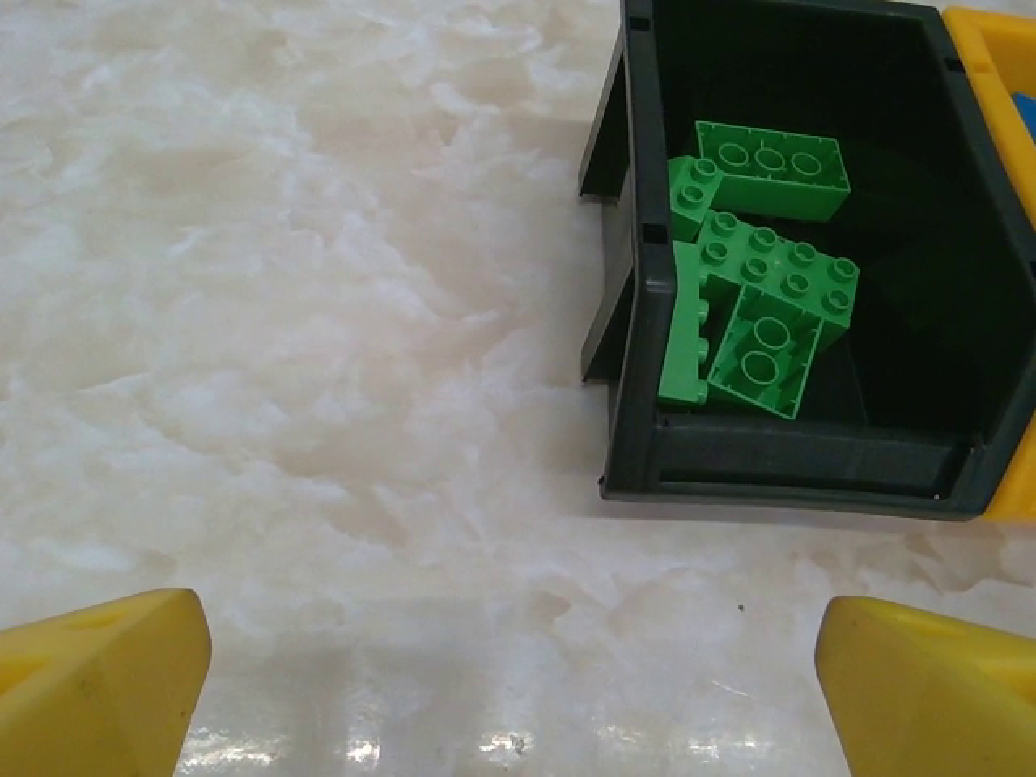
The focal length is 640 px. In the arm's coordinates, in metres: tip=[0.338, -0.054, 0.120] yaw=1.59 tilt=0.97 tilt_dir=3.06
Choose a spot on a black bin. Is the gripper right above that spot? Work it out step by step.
Black bin: at (915, 413)
Where the gripper would land: (460, 684)
Offset right in the image: about 0.149 m
Offset up in the image: about 0.083 m
Image right, in the arm's axes = (cos(yaw), sin(yaw)) = (cos(1.59), sin(1.59)) = (-0.019, 1.000)
Image up, in the arm's axes = (-sin(yaw), cos(yaw)) = (-1.000, -0.019)
Move = offset right * image right + offset up * image up = 0.149 * (-0.019, 1.000) + 0.083 * (-1.000, -0.019) = (-0.086, 0.147) m
Target = tip + move = (0.338, -0.054) + (-0.086, 0.147) = (0.252, 0.093) m
Length of the move = sqrt((-0.086)^2 + 0.147^2) = 0.170 m
Lined up (within 0.02 m)? 0.170 >= 0.02, so no
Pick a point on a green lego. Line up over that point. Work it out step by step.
Green lego: at (779, 174)
Where the gripper would land: (460, 684)
Offset right in the image: about 0.123 m
Offset up in the image: about 0.194 m
Image right, in the arm's axes = (cos(yaw), sin(yaw)) = (cos(1.59), sin(1.59)) = (-0.019, 1.000)
Image up, in the arm's axes = (-sin(yaw), cos(yaw)) = (-1.000, -0.019)
Move = offset right * image right + offset up * image up = 0.123 * (-0.019, 1.000) + 0.194 * (-1.000, -0.019) = (-0.196, 0.119) m
Target = tip + move = (0.338, -0.054) + (-0.196, 0.119) = (0.142, 0.065) m
Length of the move = sqrt((-0.196)^2 + 0.119^2) = 0.229 m
Lined up already (within 0.02 m)? 0.229 >= 0.02, so no
